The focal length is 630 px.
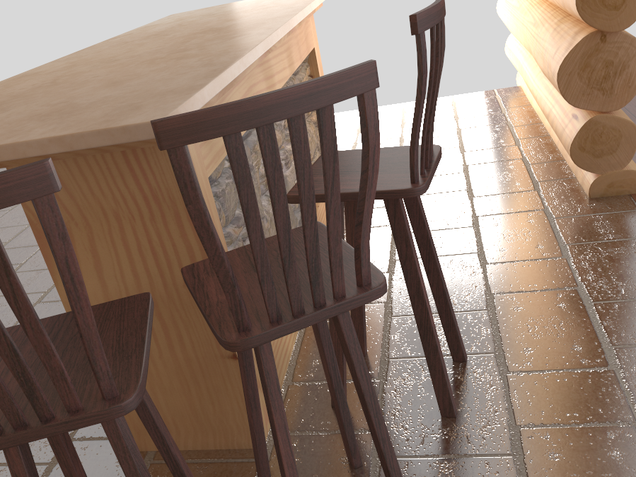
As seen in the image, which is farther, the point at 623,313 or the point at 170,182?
the point at 623,313

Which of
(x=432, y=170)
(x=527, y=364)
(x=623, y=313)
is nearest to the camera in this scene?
(x=432, y=170)

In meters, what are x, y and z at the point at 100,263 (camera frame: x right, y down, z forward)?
(-0.67, 0.08, 1.91)

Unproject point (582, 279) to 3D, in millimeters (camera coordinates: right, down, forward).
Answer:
(1149, 177, 2755)

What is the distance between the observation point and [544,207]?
3.45 metres

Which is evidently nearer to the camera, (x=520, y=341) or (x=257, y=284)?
(x=257, y=284)

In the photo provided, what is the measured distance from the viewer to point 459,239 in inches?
130

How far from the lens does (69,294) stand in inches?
39.0

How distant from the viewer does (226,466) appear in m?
2.12

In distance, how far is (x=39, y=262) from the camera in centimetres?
406

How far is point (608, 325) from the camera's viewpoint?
2.44 metres

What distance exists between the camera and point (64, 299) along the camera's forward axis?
1998 mm

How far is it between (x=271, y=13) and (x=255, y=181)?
964mm

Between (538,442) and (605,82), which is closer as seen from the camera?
(538,442)

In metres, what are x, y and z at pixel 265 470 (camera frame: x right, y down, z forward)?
(-0.15, 0.68, 1.84)

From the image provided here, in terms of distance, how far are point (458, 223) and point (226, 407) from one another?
1.85 meters

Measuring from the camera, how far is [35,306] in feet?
11.4

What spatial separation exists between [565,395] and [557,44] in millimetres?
2012

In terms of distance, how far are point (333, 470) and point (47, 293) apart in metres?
2.32

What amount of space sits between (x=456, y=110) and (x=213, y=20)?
275cm

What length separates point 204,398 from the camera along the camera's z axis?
210 centimetres

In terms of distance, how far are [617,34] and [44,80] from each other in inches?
102

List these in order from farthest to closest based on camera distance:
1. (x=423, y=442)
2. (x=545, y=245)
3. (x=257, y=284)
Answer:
1. (x=545, y=245)
2. (x=423, y=442)
3. (x=257, y=284)
